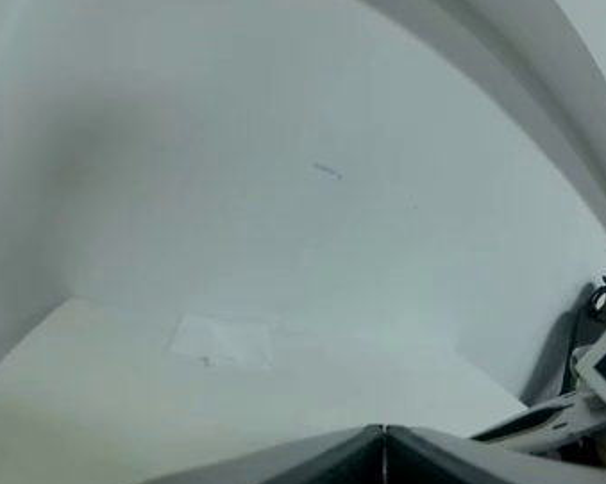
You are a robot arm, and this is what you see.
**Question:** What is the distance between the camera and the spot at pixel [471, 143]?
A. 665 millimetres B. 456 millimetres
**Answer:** B.

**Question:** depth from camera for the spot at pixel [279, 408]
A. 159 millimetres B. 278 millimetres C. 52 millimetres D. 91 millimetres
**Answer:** B.

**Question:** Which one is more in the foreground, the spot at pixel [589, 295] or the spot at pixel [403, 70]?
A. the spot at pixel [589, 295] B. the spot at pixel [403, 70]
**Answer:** B.

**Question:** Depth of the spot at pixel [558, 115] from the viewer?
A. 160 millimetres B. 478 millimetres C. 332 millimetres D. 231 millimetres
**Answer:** B.

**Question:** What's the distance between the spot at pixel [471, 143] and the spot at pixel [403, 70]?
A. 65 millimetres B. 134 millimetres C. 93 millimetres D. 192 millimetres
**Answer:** D.

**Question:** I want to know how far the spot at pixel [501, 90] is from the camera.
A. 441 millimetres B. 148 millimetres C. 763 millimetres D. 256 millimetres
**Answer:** A.

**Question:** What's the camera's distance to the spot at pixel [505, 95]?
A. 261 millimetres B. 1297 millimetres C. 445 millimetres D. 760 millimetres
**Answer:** C.

